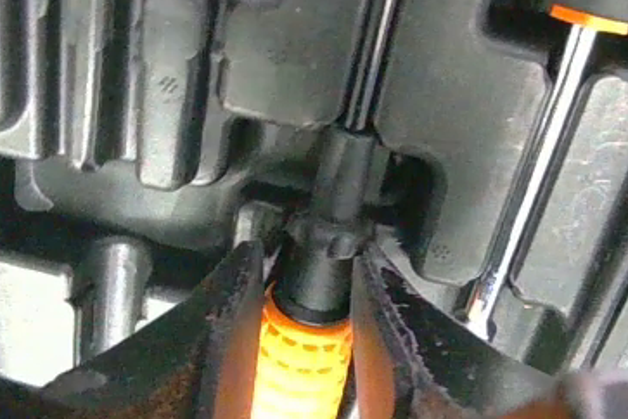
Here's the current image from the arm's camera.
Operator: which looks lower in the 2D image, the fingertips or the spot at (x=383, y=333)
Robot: the spot at (x=383, y=333)
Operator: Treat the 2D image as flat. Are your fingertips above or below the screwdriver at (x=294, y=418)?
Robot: above
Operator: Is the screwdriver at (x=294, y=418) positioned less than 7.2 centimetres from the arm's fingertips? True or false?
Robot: true
